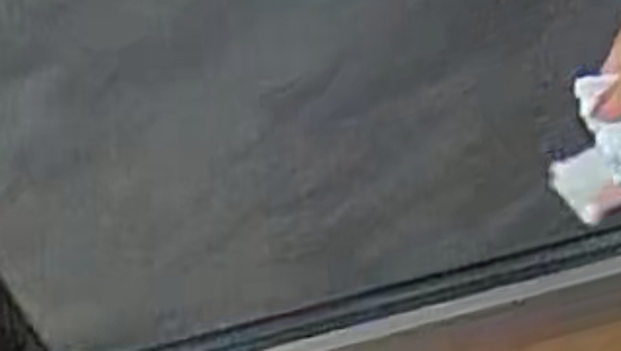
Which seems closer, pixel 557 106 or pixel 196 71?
pixel 196 71

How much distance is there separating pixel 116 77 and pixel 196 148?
0.139m

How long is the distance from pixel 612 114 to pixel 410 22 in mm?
323

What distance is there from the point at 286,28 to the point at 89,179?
0.261 meters

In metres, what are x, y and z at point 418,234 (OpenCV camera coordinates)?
(0.120, 0.066, 1.291)

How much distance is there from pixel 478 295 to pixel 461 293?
0.071 ft

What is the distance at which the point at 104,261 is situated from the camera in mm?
1208

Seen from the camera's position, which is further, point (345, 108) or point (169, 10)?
point (345, 108)

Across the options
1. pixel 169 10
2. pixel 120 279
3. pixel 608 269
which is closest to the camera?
pixel 169 10

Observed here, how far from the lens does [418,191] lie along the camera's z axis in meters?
1.241

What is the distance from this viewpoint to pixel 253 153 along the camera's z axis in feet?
3.704

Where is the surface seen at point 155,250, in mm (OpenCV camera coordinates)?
(-157, 76, 1209)

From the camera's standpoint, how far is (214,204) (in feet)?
3.858

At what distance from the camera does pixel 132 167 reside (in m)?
1.107

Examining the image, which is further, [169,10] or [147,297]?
[147,297]

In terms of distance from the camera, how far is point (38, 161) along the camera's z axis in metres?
1.072

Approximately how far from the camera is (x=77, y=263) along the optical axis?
3.940ft

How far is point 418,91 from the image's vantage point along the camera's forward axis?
1115 mm

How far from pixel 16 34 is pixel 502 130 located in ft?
1.680

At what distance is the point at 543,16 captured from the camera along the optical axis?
106.1 cm

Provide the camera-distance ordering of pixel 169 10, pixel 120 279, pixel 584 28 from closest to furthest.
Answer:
pixel 169 10 → pixel 584 28 → pixel 120 279

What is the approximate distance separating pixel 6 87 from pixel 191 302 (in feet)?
1.277

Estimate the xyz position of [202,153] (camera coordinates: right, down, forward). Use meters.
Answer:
(-0.101, -0.020, 1.113)
